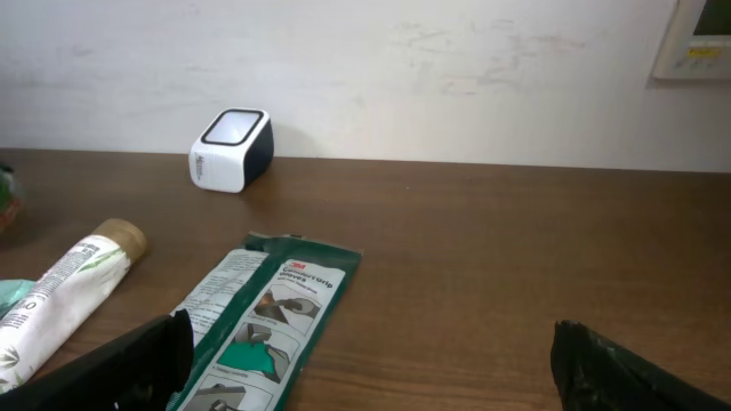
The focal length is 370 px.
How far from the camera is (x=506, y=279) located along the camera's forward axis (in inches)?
14.52

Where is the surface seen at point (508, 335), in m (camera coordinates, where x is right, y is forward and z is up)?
(0.122, 0.307, -0.109)

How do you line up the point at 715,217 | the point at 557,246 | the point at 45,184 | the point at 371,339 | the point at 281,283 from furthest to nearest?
the point at 45,184 > the point at 715,217 > the point at 557,246 > the point at 281,283 > the point at 371,339

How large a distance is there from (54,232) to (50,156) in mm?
308

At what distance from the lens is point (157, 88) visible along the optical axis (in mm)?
620

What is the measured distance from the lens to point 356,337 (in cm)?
30.7

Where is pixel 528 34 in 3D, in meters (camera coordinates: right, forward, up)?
(0.233, 0.516, 0.238)

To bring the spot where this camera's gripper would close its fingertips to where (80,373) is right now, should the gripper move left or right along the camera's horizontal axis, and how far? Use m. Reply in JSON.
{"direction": "left", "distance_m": 0.049}

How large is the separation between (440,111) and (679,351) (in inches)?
16.27

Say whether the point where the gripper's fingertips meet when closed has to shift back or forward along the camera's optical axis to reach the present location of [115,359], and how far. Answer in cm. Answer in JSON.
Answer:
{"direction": "back", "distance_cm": 2.3}

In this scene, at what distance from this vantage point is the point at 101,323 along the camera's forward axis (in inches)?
12.70

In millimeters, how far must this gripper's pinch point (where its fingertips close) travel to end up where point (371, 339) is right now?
223

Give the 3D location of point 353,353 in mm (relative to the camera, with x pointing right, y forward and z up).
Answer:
(-7, 293, -118)

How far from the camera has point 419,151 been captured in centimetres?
62.1

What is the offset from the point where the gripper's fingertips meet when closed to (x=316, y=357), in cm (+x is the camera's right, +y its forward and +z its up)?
(-3.5, 19.5, -8.6)

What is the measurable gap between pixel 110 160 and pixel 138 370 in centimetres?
70.8

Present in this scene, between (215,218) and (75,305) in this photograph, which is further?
(215,218)

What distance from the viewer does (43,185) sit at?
1.865ft

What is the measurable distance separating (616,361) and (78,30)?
2.575ft

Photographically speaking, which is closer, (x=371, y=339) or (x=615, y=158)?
(x=371, y=339)

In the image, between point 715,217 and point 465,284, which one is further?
point 715,217

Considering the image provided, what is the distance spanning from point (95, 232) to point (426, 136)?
1.517 feet

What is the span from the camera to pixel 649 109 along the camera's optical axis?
544mm

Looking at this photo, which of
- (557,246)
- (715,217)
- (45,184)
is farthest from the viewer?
(45,184)

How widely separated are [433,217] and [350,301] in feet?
0.586

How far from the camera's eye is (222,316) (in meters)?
0.305

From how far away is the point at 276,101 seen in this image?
1.991ft
